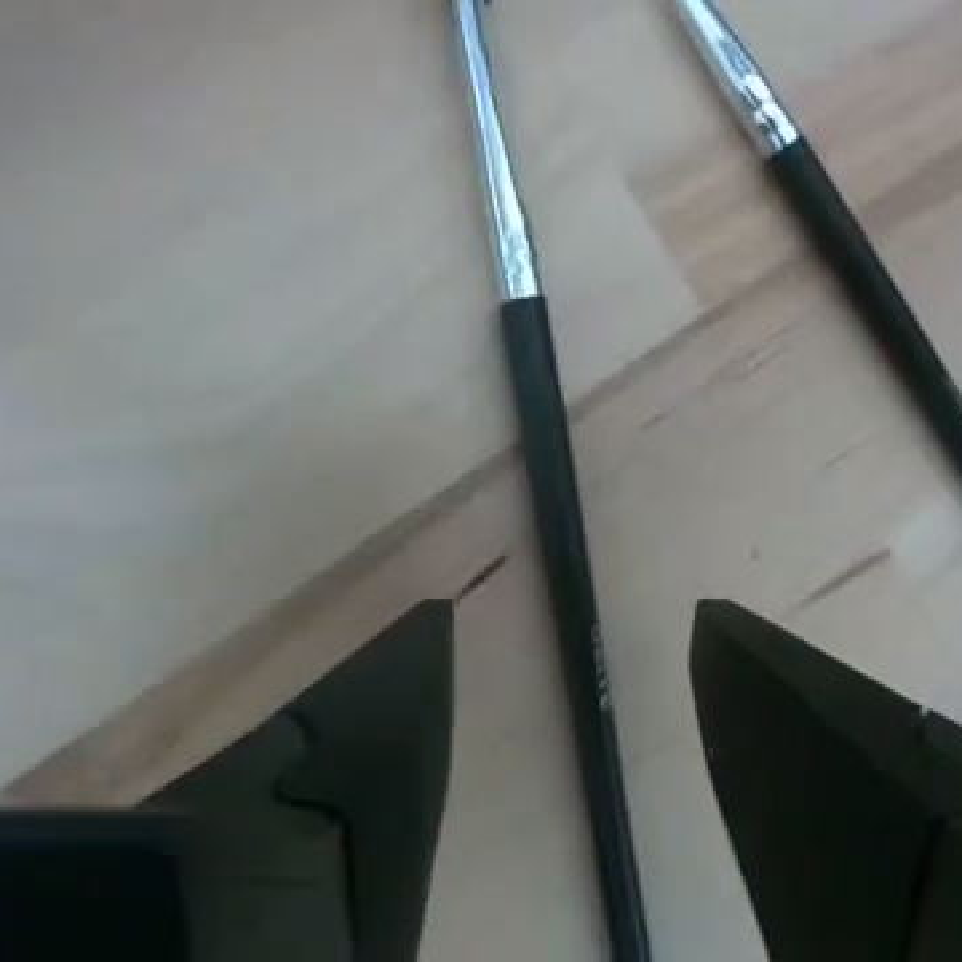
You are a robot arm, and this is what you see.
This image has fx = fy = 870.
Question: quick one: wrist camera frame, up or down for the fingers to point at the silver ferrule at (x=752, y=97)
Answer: Up.

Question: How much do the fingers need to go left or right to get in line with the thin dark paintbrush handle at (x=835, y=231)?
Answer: 0.038 m right.

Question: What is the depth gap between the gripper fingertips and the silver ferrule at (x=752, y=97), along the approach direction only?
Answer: 0.042 m.

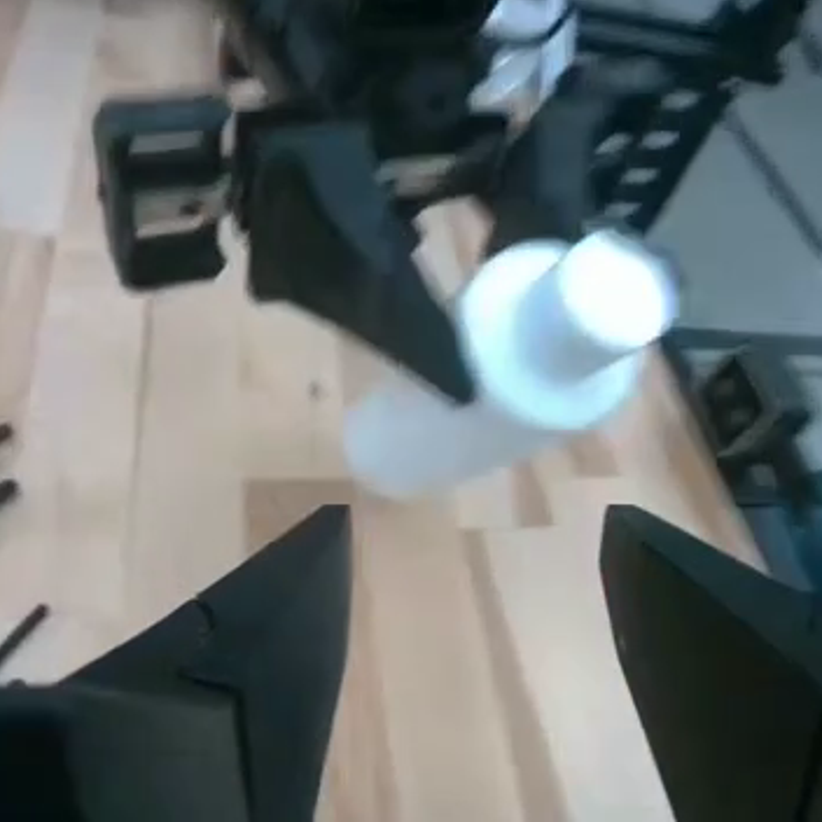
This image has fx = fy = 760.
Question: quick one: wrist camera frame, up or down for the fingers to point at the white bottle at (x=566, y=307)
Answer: Up.

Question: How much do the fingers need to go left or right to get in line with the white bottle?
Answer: 0.021 m right.

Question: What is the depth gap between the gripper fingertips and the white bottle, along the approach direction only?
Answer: 0.065 m.

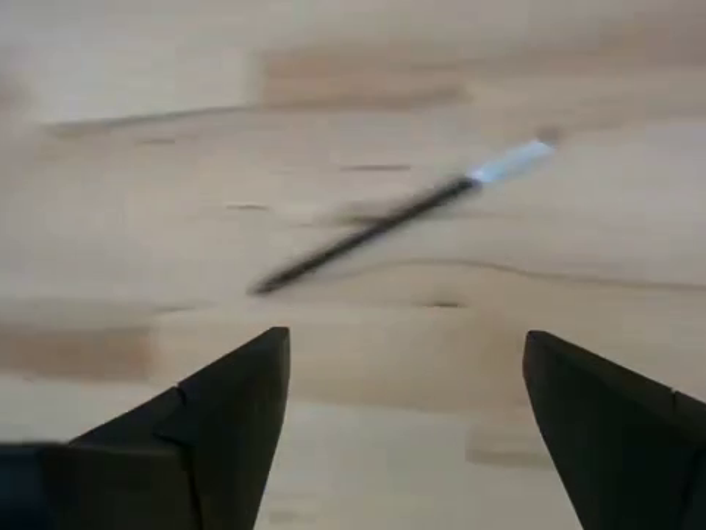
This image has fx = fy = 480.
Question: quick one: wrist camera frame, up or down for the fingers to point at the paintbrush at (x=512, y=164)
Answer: Up.

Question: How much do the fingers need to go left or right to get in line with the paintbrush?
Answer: 0.048 m right.

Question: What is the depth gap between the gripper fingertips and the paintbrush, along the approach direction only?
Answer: 0.096 m.

